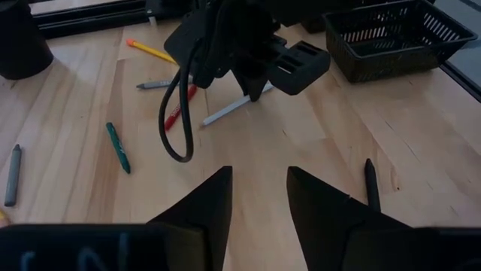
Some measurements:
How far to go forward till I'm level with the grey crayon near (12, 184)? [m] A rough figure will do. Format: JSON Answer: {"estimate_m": 0.14}
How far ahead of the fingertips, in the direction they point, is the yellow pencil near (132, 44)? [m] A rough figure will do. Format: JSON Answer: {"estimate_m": 0.37}
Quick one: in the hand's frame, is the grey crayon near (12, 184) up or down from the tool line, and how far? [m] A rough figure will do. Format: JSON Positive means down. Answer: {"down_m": 0.09}
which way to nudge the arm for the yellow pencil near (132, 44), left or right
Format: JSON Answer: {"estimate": "left"}
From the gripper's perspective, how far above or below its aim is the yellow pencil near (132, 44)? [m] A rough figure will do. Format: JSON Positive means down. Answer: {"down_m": -0.07}
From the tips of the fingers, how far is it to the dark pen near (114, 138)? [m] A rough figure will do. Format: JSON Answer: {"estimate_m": 0.26}
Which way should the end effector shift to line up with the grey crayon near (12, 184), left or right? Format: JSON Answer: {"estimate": "left"}
